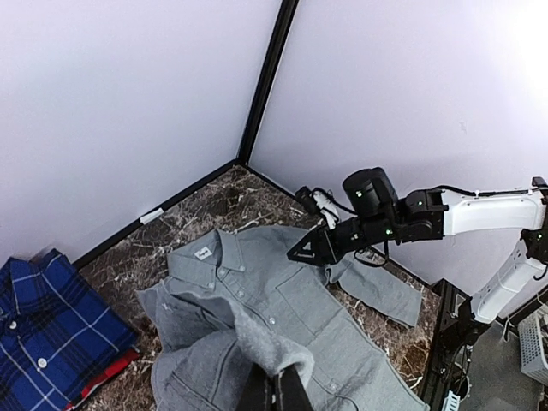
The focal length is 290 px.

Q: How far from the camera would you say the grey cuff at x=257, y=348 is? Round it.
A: approx. 8 cm
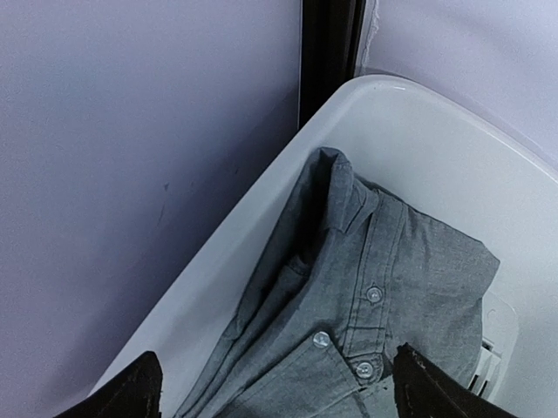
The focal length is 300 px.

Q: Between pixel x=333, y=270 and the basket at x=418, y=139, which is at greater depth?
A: pixel x=333, y=270
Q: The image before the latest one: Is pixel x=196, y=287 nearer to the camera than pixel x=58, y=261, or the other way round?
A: pixel x=58, y=261
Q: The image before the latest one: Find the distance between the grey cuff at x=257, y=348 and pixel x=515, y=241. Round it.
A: approx. 83 cm
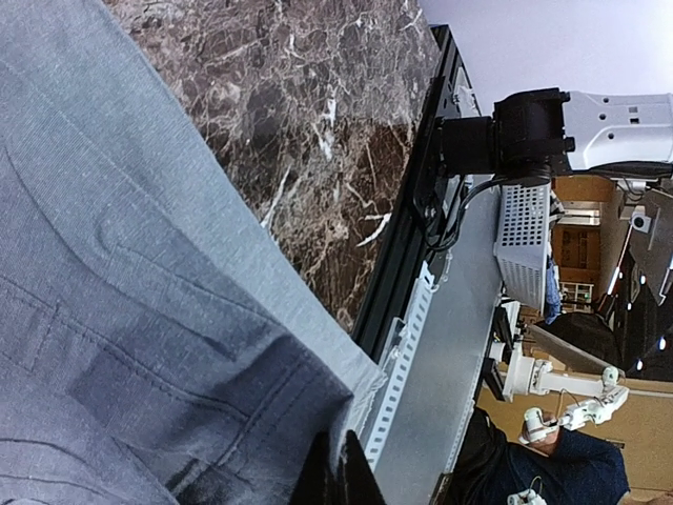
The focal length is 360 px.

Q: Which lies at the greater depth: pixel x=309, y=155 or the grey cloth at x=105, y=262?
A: pixel x=309, y=155
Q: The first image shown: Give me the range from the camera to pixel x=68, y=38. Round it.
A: approx. 28 cm
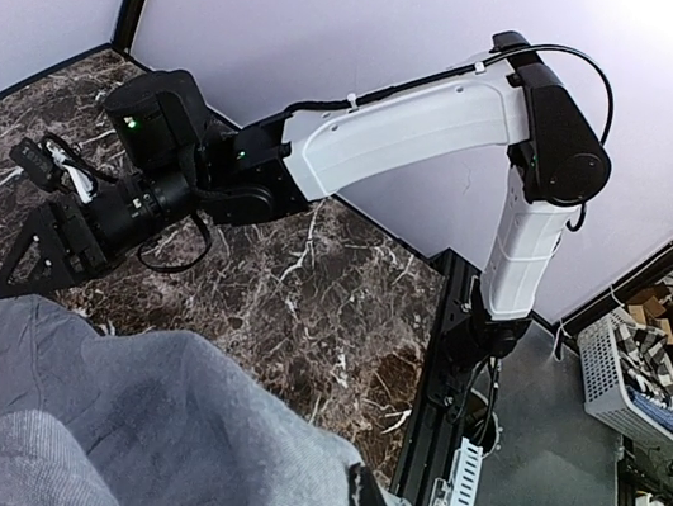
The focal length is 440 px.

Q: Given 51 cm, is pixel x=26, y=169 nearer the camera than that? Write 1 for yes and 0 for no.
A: 1
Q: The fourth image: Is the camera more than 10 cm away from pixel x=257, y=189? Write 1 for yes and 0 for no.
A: 1
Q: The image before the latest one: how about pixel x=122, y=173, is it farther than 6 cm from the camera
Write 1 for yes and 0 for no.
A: 1
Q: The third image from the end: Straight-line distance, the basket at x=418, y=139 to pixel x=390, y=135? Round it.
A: approx. 2 cm
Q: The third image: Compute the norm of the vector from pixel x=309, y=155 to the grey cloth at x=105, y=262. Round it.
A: approx. 14 cm
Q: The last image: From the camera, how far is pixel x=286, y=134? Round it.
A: approx. 32 cm
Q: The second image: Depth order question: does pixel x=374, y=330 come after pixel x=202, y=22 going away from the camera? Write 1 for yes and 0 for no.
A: 1
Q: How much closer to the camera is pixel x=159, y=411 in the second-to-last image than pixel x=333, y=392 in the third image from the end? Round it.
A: 6 cm
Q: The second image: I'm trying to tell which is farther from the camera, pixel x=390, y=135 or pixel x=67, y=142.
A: pixel x=390, y=135
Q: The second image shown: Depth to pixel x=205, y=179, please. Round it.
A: approx. 17 cm
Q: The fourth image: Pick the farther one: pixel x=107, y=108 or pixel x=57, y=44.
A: pixel x=57, y=44
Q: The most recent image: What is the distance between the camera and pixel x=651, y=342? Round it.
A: approx. 80 cm
